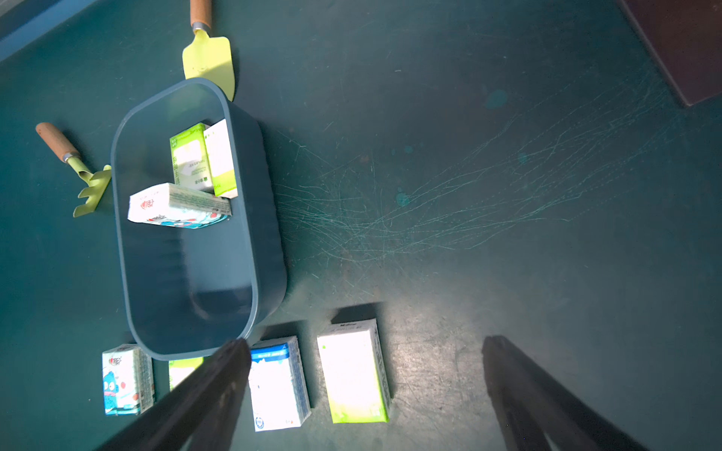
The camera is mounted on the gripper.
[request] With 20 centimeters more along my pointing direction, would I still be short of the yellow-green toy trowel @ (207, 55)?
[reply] yes
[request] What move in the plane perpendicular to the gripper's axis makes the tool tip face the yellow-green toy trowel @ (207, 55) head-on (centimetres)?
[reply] left: 19.4 centimeters / up: 11.1 centimeters
